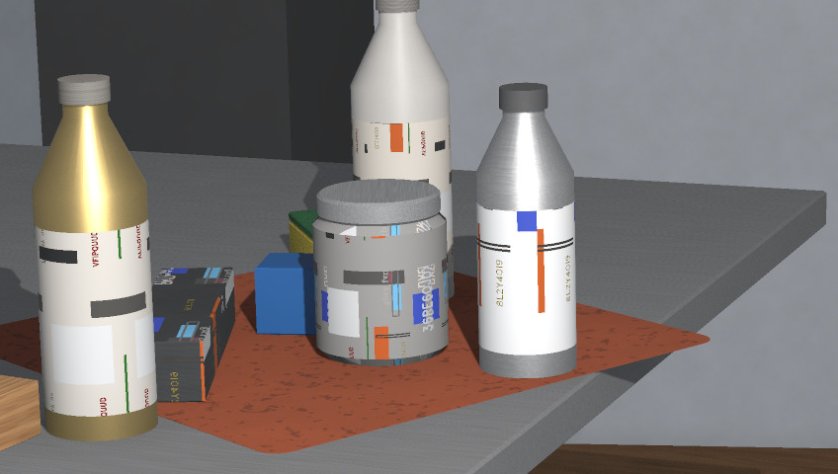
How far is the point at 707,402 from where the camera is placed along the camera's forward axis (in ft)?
13.565

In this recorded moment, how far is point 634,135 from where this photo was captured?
4.059 meters

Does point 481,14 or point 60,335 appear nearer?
point 60,335

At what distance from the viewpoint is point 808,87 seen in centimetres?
400.6

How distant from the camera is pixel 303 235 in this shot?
200.3cm

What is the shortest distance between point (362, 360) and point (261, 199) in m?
0.526

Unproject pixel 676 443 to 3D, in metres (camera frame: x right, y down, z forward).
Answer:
(0.388, 0.312, 4.156)

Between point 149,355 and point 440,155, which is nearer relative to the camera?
point 149,355

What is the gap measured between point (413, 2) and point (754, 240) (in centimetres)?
35.7

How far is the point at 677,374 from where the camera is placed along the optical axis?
4132mm

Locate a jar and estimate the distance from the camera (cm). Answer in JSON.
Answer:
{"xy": [380, 272], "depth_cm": 172.0}

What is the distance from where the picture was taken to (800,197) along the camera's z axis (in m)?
2.198

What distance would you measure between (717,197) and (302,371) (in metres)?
0.579

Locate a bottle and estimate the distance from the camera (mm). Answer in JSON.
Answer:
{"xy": [526, 243], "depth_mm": 1685}

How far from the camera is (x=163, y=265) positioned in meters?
2.027

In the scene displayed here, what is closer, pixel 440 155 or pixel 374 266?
pixel 374 266

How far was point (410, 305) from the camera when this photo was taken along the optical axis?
1.730 meters

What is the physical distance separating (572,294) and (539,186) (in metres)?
0.078

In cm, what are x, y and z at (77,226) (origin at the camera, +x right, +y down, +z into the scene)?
(-19.5, -0.6, 157.0)
